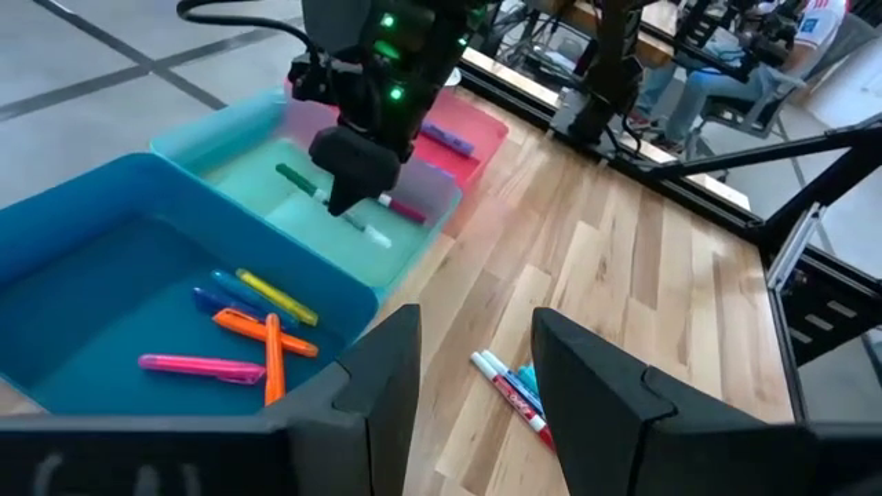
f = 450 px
Seen from the camera, does reaching the red marker seen at x=525, y=411 from its left put the hand between the pink marker seen at x=240, y=372 and the red marker seen at x=525, y=411? Format: JSON

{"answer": "yes"}

To shrink the gap between the red marker seen at x=525, y=411 and the pink marker seen at x=240, y=372, which way in the picture should the red marker seen at x=525, y=411 be slid, left or right? Format: JSON

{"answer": "left"}

Turned upside down by a half turn, would the image show the blue bin seen at x=117, y=240 in its left half? Format: JSON

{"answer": "no"}

